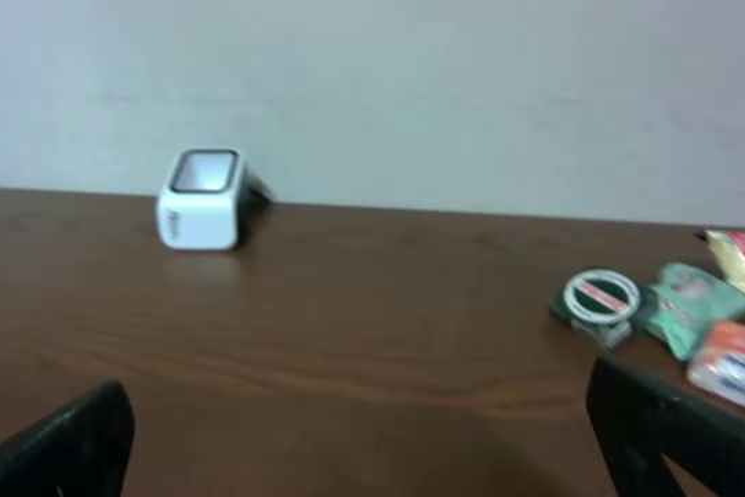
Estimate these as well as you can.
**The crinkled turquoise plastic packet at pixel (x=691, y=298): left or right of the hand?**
right

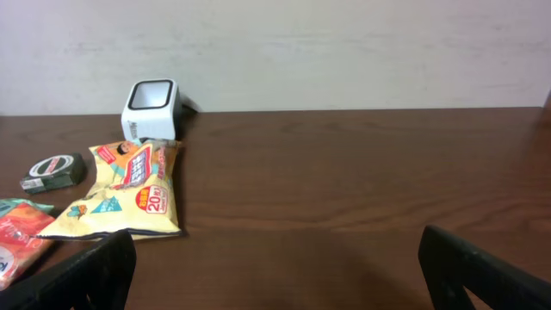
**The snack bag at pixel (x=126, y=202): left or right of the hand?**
left

